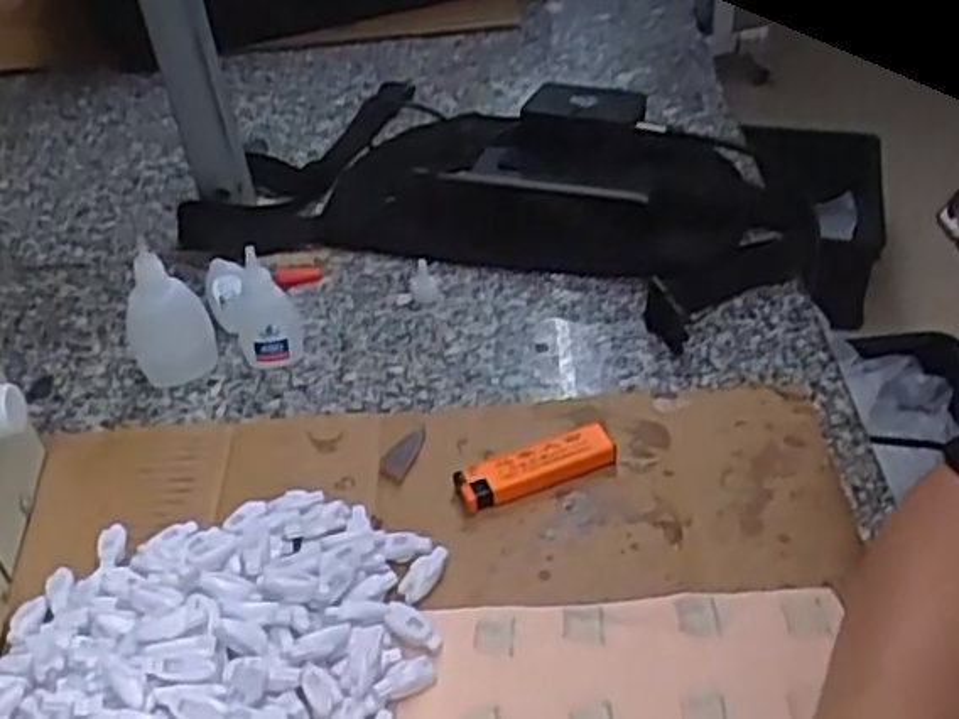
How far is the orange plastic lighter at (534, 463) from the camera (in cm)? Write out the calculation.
Edge pixels: (456, 495), (612, 441)
Real size: about 8.2 cm
Size in pixels = sqrt((612 - 456)^2 + (495 - 441)^2) = 165 px
Focal length: about 1020 px
Distance from the camera = focal length * real size / size in pixels = 1020 * 8.2 / 165 = 50.7 cm
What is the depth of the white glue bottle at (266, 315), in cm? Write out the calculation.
Edge pixels: (251, 246), (262, 369)
Real size: about 7.1 cm
Size in pixels = sqrt((262 - 251)^2 + (369 - 246)^2) = 123 px
Distance from the camera = focal length * real size / size in pixels = 1020 * 7.1 / 123 = 58.9 cm
